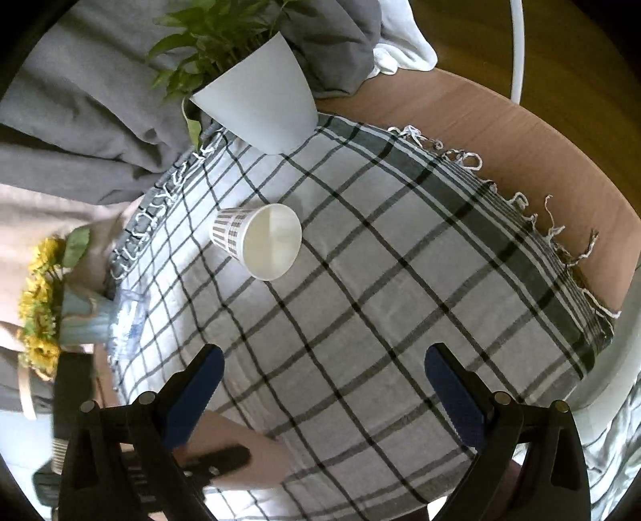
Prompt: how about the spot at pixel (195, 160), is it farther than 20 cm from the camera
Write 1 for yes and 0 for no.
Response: 1

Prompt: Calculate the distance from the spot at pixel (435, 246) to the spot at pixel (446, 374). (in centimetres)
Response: Approximately 14.2 cm.

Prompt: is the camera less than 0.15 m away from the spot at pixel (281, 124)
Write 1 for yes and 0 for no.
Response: 0

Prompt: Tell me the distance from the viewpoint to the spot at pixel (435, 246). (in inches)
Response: It's roughly 7.9 in from the lens.

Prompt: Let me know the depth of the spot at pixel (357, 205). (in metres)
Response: The camera is 0.243 m from the spot at pixel (357, 205).

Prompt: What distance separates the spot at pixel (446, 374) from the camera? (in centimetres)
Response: Maybe 8.4 cm.

